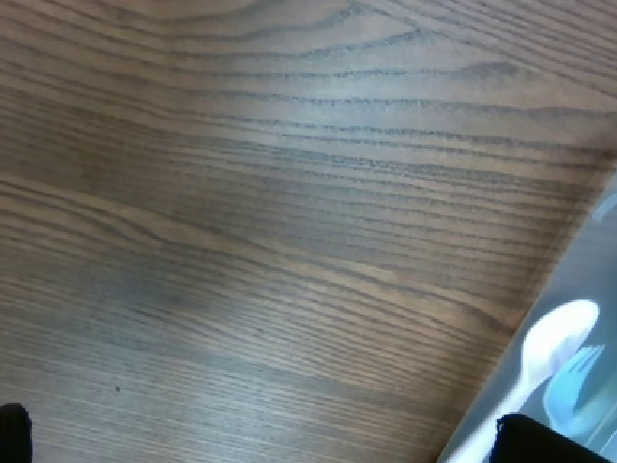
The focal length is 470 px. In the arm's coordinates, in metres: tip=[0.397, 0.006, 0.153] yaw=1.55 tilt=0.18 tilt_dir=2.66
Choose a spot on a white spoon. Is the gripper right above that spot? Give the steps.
White spoon: pixel (556, 336)
Spot straight below the gripper: (239, 238)
Error right in the picture ≈ 0.181 m
Error up in the picture ≈ -0.056 m
Picture right, in the arm's axes = (cos(yaw), sin(yaw)) = (cos(1.55), sin(1.55)) = (0.021, 1.000)
Picture up, in the arm's axes = (-sin(yaw), cos(yaw)) = (-1.000, 0.021)
Move = error right × picture right + error up × picture up = 0.181 × (0.021, 1.000) + (-0.056) × (-1.000, 0.021) = (0.060, 0.180) m
New position = tip + move = (0.397, 0.006) + (0.060, 0.180) = (0.457, 0.186) m
Length of the move = √(0.060² + 0.180²) = 0.190 m
Lined up (within 0.02 m)? 0.190 ≥ 0.02, so no
